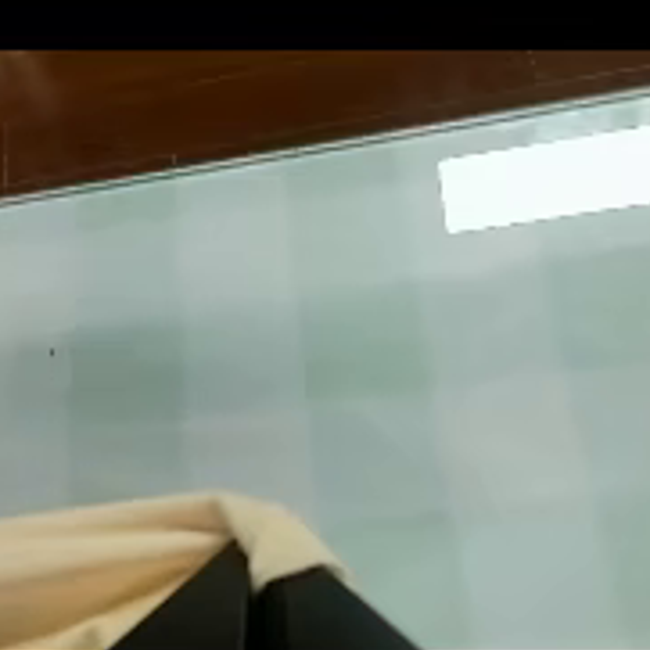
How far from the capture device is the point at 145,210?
0.31 metres

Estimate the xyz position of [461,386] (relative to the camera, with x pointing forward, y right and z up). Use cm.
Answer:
(26.4, 4.3, -1.9)

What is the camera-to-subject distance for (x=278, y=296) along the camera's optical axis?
11.24 inches

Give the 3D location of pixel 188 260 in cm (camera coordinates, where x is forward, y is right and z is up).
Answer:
(29.5, -4.9, 2.3)

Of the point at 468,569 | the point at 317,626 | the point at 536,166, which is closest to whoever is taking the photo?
the point at 317,626

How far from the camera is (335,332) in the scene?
0.909 feet

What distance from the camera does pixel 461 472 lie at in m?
0.25

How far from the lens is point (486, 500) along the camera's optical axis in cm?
24.5

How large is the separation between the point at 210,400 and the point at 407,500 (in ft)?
0.24

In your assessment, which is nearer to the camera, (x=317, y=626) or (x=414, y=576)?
(x=317, y=626)

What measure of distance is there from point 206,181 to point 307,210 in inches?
1.59

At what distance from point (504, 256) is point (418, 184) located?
1.63 inches

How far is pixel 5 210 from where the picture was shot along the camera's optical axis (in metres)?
0.31

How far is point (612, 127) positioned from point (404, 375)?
0.12 metres

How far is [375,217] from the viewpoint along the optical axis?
297mm

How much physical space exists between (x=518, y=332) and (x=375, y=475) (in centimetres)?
6.7

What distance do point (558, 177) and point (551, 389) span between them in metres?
0.08

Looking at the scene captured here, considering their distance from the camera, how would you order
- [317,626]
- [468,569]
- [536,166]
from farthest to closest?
[536,166] → [468,569] → [317,626]

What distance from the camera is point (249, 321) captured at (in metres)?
0.28

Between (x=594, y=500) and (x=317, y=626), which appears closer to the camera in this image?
(x=317, y=626)

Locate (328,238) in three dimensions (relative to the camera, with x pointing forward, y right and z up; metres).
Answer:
(0.294, 0.001, 0.030)

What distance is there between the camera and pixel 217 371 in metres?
0.27

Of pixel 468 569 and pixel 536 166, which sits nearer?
pixel 468 569
